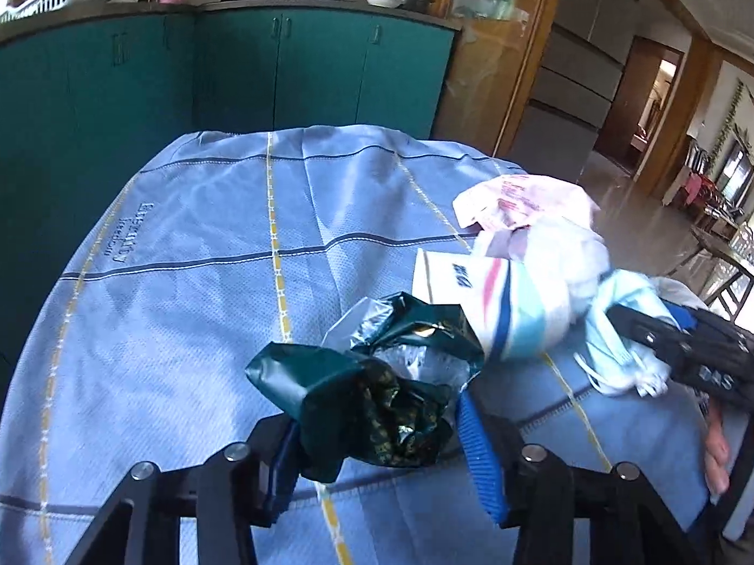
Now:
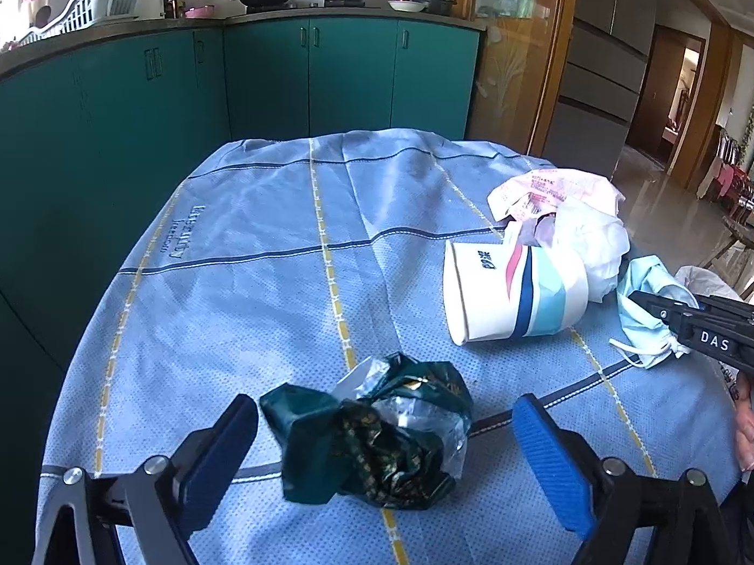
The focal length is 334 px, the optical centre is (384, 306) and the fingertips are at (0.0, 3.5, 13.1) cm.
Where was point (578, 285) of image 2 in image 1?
[561, 309]
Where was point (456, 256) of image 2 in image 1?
[428, 271]
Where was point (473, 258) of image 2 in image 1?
[447, 274]
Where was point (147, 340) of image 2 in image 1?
[86, 357]
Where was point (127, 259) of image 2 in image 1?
[70, 262]
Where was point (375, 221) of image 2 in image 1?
[331, 226]
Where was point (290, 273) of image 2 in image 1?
[237, 283]
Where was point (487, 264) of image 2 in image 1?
[463, 281]
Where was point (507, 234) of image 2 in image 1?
[476, 245]
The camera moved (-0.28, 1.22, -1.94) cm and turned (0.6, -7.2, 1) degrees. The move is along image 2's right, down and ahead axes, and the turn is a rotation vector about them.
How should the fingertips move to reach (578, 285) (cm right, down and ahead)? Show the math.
Same point in image 1: (561, 309)
Lens distortion: too large to triangulate
Depth by eye ≈ 17.2 cm
Right of the camera ≈ 11.5 cm
Down from the camera ≈ -1.2 cm
Offset = (right, down, depth) - fingertips = (11.5, -1.2, 17.2) - (0.0, 3.5, 13.1) = (11.5, -4.7, 4.1) cm
If I closed now, would that point be between the fingertips? no
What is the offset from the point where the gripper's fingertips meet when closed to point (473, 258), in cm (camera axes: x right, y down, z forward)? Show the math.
Same point in image 1: (447, 274)
Lens distortion: too large to triangulate
Depth by eye ≈ 18.9 cm
Right of the camera ≈ 5.2 cm
Down from the camera ≈ -2.8 cm
Offset = (right, down, depth) - fingertips = (5.2, -2.8, 18.9) - (0.0, 3.5, 13.1) = (5.2, -6.3, 5.8) cm
If I closed now, would that point be between the fingertips? no
